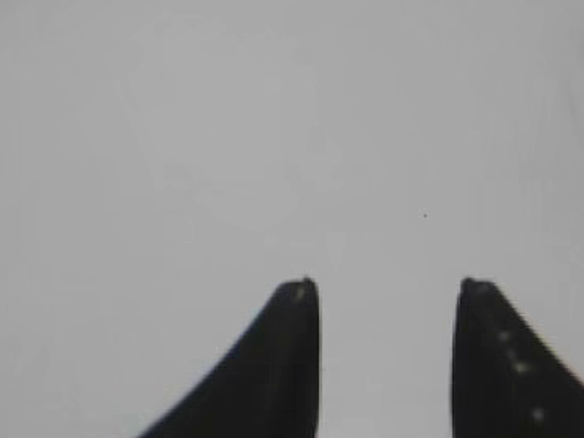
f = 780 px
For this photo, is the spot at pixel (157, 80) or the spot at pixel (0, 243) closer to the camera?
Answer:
the spot at pixel (0, 243)
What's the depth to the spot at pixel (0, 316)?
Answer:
approx. 0.398m
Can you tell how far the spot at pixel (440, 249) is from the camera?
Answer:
approx. 0.398m
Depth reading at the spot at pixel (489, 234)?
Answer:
approx. 0.402m
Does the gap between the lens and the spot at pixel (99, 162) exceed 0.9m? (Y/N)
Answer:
N
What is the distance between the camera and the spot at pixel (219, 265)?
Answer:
approx. 0.404m
